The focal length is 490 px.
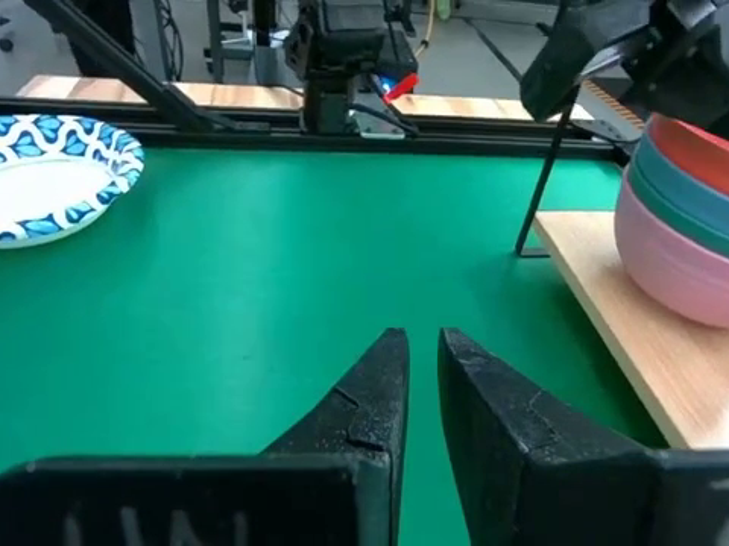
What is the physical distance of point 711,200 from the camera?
0.810ft

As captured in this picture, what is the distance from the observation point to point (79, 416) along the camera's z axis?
0.925 ft

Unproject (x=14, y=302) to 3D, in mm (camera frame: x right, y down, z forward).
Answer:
(-238, 20, 343)

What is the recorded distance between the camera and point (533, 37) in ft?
13.177

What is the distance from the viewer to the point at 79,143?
0.465 meters

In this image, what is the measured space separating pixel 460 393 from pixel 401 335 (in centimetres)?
2.0

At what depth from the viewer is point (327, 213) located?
0.457 m

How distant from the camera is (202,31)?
265.4 cm

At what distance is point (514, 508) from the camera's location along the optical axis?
0.200 feet

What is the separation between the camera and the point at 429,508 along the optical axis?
0.839ft

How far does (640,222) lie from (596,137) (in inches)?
14.19

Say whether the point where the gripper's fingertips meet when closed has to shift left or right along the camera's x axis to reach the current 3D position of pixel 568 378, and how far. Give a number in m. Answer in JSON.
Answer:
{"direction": "right", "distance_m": 0.124}

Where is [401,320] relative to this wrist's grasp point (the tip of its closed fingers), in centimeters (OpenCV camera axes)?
(1.2, 1.7, 25.1)

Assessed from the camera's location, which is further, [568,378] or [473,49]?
[473,49]

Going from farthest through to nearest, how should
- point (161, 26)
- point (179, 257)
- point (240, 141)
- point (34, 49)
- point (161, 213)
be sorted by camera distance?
point (34, 49)
point (161, 26)
point (240, 141)
point (161, 213)
point (179, 257)

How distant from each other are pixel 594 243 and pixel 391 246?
0.165 meters

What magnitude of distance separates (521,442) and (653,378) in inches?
10.64

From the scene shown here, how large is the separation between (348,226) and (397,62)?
0.662 ft

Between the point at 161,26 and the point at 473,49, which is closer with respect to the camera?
the point at 161,26

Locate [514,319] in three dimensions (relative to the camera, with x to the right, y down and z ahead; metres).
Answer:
(0.114, 0.035, 0.369)

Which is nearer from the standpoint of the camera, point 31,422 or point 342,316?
point 31,422

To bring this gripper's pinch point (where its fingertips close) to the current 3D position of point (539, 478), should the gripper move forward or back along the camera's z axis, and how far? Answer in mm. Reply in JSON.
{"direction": "back", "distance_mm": 56}

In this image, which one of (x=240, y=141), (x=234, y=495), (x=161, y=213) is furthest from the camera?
(x=240, y=141)

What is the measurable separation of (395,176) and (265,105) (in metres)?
0.209

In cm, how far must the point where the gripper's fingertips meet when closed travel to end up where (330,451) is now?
5.4

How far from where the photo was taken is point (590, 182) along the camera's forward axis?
0.545 m

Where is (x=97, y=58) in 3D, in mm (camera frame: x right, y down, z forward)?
(-248, -201, 466)
